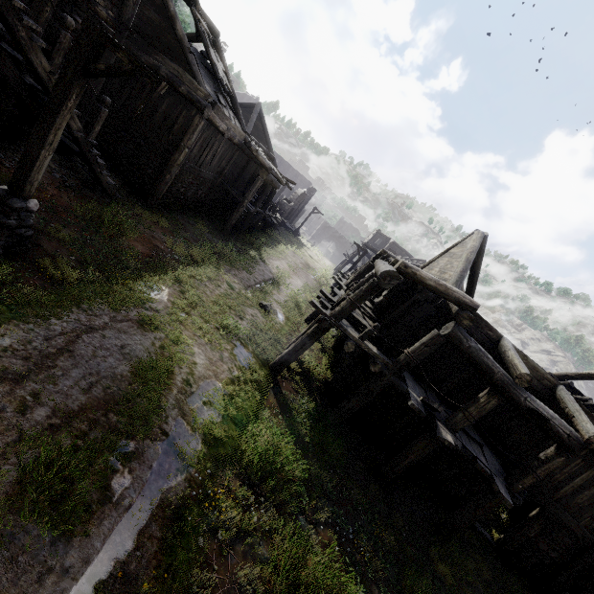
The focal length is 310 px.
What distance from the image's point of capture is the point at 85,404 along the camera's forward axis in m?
4.85

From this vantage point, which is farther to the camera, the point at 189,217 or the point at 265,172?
the point at 265,172

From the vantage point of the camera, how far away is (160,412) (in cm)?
552

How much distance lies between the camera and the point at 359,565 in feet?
21.8

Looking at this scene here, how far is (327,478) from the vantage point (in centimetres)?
789

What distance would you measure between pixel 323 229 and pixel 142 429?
2224 inches

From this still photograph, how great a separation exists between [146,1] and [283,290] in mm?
14132

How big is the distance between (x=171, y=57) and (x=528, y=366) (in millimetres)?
18405

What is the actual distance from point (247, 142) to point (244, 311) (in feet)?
36.7

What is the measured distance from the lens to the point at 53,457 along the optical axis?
392 centimetres

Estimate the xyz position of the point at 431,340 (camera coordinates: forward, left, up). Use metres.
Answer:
(8.82, -3.84, -1.24)

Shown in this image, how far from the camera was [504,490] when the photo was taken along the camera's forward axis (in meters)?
8.39

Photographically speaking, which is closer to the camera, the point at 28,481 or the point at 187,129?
the point at 28,481

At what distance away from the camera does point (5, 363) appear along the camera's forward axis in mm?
4471

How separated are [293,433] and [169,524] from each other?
465 cm

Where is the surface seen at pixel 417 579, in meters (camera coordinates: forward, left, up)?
(6.94, -2.68, -6.28)

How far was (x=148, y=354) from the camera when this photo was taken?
6.67m

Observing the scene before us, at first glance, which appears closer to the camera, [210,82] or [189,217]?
[210,82]

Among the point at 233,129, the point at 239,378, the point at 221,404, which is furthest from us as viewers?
the point at 233,129

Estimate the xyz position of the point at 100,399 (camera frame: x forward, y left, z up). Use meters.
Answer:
(5.07, 3.27, -1.70)

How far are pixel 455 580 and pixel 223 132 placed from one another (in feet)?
62.6

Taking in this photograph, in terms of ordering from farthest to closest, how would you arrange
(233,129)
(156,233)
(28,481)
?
1. (233,129)
2. (156,233)
3. (28,481)

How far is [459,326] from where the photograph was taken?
8721 millimetres
